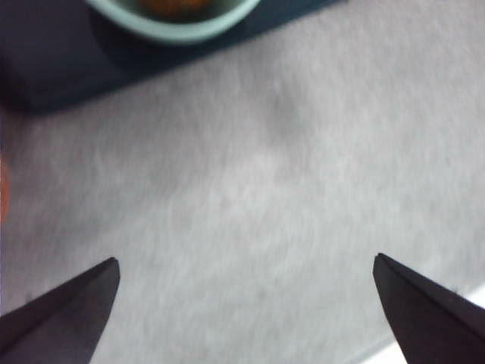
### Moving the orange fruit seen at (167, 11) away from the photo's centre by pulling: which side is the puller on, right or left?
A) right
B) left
B

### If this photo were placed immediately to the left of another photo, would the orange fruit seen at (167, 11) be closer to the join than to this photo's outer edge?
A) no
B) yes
A

